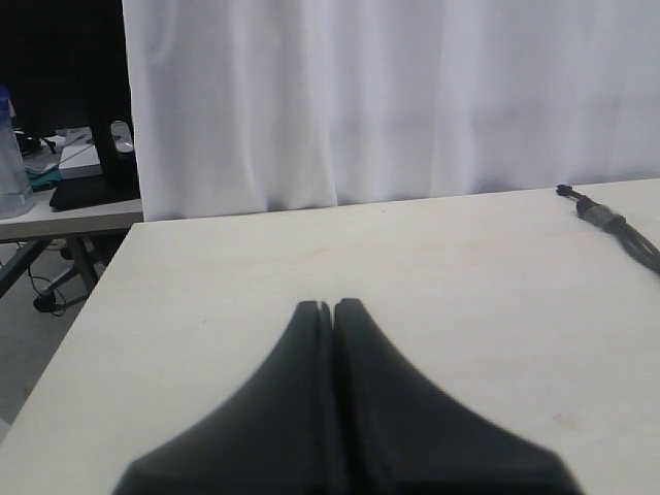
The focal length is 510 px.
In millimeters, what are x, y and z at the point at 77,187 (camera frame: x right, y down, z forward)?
(-398, -59, 815)

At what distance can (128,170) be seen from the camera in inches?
31.83

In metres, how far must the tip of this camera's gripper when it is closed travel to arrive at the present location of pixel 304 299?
0.38

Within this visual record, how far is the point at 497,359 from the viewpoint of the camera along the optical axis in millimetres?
408

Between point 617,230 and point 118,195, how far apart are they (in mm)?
681

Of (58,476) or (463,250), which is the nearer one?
(58,476)

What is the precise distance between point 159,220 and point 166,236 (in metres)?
0.06

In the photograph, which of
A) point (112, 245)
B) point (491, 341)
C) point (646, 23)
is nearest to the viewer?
point (491, 341)

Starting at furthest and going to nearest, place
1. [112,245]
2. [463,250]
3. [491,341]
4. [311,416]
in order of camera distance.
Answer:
[112,245], [463,250], [491,341], [311,416]

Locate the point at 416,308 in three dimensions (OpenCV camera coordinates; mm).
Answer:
(82, 79, 475)

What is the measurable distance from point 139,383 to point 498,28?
553mm

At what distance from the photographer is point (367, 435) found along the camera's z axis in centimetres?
6.2

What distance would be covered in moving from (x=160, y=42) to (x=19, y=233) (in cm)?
37.0

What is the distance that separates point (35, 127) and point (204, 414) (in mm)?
651

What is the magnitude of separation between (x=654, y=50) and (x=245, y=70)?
0.52m

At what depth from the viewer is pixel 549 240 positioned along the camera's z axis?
57.6 cm

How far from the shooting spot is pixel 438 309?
472 millimetres

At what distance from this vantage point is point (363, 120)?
65.2 cm

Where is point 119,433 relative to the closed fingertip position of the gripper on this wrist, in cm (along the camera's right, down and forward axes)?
(-15.0, 11.7, 24.5)

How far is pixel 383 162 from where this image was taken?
2.226 feet

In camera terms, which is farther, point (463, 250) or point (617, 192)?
point (617, 192)

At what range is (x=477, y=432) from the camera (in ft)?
0.20

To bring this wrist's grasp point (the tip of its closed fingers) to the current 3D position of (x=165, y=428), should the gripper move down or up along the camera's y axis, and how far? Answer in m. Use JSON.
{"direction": "down", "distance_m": 0.114}

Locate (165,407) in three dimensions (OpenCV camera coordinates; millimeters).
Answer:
(-122, 138, 384)

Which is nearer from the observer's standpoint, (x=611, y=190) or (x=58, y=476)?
(x=58, y=476)

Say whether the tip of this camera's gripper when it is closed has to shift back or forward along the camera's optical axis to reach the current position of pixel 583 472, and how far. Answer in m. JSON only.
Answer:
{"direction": "forward", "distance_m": 0.195}

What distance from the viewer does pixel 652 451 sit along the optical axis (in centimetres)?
32.4
